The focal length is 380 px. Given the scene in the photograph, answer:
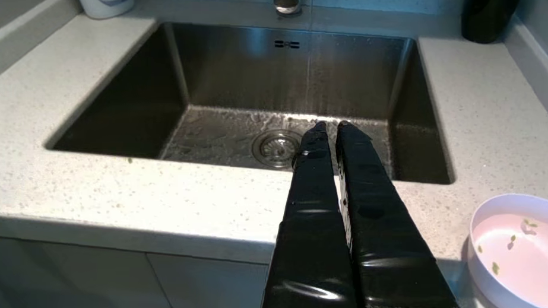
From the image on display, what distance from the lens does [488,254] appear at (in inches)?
13.46

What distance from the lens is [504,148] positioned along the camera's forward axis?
0.47 metres

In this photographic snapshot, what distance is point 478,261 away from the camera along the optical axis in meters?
0.31

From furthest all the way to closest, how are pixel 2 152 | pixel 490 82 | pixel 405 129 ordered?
pixel 405 129
pixel 490 82
pixel 2 152

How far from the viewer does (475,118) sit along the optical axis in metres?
0.51

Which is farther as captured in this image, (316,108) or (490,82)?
(316,108)

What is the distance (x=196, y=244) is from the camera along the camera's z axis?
1.282ft

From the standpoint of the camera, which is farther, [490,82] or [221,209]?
[490,82]

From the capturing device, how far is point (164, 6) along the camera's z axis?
80.3cm

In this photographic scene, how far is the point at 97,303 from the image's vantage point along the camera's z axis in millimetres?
571

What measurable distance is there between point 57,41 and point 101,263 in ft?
1.39

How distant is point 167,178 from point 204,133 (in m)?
0.40

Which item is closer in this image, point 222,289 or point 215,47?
point 222,289

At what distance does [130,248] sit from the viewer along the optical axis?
415 mm

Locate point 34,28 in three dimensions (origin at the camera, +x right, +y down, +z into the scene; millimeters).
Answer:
(-397, -210, 678)

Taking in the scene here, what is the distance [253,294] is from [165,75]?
0.50m

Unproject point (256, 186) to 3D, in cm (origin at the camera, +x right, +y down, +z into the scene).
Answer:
(-1.9, 3.6, 42.9)

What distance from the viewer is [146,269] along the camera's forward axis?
0.47 m

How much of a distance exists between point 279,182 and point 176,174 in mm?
118

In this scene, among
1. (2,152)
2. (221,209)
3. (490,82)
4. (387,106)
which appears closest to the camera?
(221,209)

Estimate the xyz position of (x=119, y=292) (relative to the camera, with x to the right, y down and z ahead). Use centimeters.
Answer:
(-20.4, 18.5, 53.2)

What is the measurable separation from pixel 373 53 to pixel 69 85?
528 millimetres

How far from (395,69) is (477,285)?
0.52 metres
